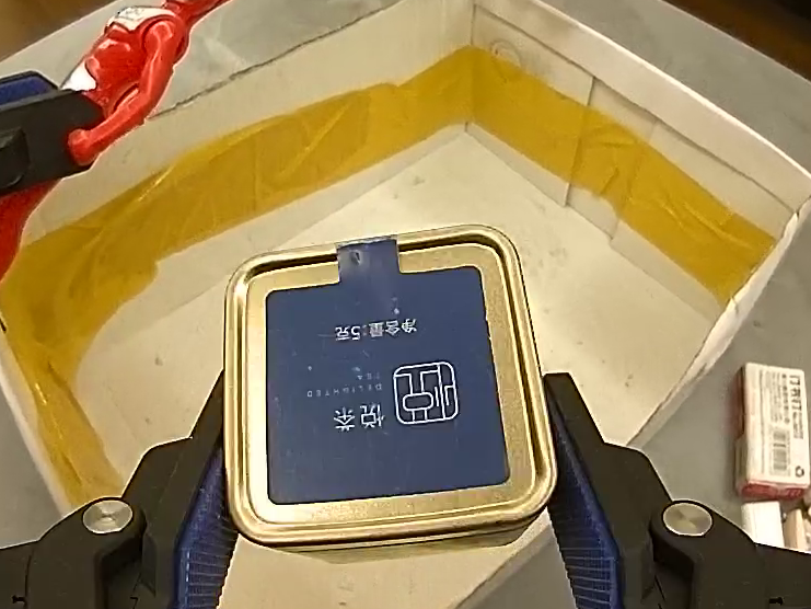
Wider than 100 mm? I mean the gold tea tin at pixel [384, 398].
Answer: no
Who is nearer to the camera, the gold tea tin at pixel [384, 398] or the box at pixel [773, 452]?
Answer: The closer one is the gold tea tin.
How far are the gold tea tin at pixel [384, 398] and the box at pixel [773, 452] from each other?
Answer: Roughly 278 mm in a straight line.
